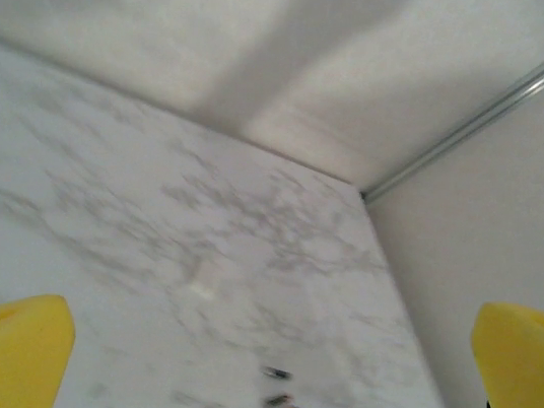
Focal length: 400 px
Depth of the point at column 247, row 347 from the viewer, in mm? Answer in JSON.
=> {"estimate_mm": 524}
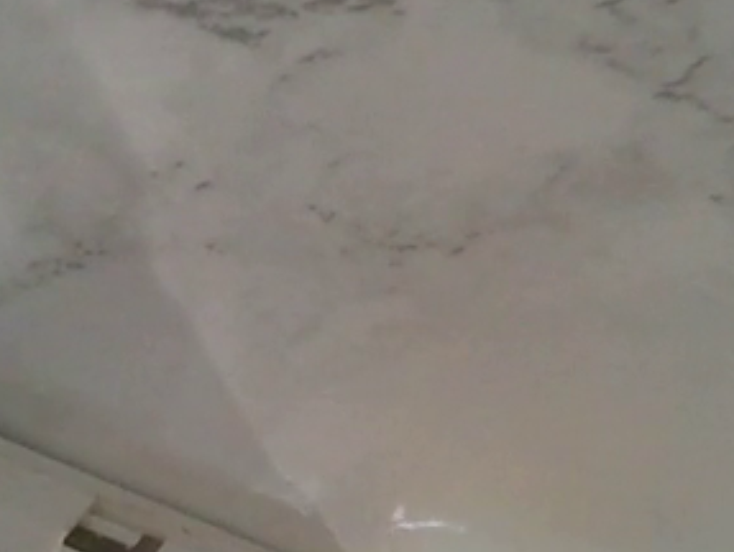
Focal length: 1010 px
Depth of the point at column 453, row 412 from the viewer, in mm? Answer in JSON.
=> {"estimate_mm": 108}
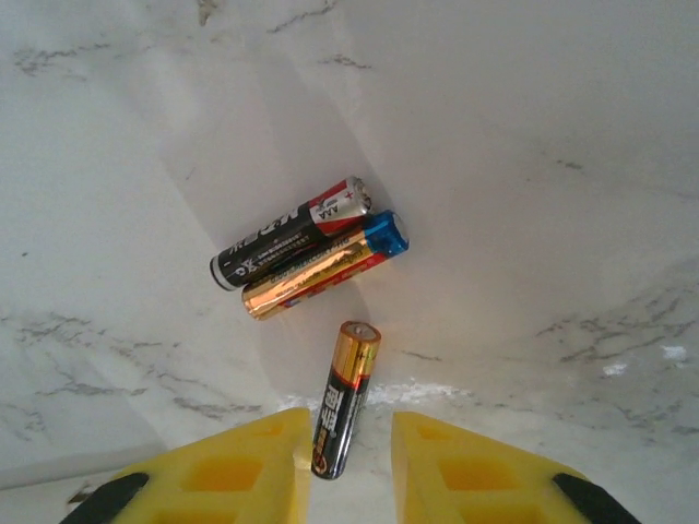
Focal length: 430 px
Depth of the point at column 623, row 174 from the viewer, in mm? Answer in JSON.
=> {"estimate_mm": 85}
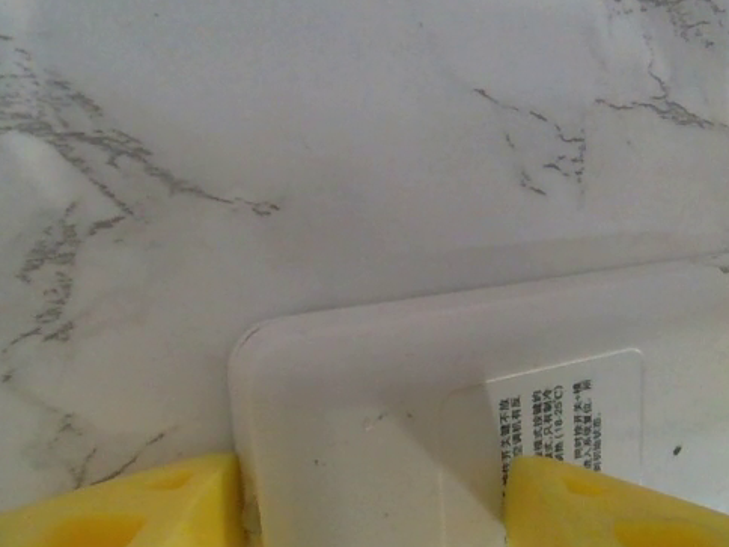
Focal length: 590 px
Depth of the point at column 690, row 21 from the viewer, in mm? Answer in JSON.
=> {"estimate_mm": 123}
